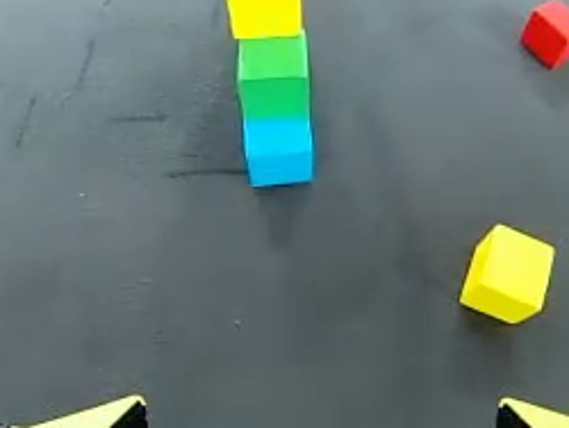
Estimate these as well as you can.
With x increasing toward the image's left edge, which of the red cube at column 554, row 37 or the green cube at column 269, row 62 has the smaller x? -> The red cube
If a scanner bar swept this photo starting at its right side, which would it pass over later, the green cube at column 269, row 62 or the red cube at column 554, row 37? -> The green cube
